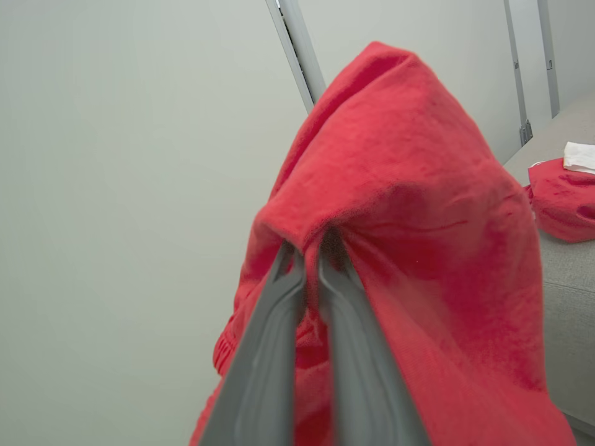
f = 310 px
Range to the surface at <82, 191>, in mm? 478
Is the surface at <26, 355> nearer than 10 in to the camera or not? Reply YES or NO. NO
